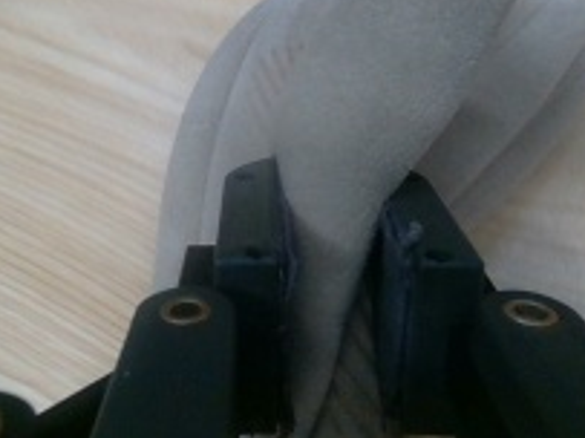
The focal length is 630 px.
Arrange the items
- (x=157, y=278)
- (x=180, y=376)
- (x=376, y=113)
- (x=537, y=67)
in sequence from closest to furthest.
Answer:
(x=180, y=376) → (x=376, y=113) → (x=537, y=67) → (x=157, y=278)

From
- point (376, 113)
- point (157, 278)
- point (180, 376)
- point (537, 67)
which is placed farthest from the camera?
point (157, 278)

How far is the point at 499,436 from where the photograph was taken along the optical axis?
0.210 feet

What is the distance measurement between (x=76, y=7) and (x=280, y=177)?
0.128m

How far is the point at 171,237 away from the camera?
5.76 inches

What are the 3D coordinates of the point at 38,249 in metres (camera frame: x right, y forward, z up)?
(-0.066, 0.159, -0.008)

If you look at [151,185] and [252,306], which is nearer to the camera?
[252,306]

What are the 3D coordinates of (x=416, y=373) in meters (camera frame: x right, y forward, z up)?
(0.015, 0.081, -0.019)

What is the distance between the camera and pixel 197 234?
5.57 inches

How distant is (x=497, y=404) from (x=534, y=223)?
3.09 inches

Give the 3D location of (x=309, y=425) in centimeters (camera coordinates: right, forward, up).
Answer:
(0.2, 9.6, -3.1)

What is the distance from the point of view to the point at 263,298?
0.077 metres

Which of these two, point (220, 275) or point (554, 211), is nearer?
point (220, 275)

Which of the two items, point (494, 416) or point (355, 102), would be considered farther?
point (355, 102)

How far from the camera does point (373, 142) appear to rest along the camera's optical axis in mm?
93

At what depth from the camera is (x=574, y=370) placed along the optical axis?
0.063 m

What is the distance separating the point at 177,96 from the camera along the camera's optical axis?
0.554ft

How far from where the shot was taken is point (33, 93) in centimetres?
18.0

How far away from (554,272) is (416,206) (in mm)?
57

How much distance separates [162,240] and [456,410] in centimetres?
8.7

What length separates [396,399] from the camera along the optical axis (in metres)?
0.083
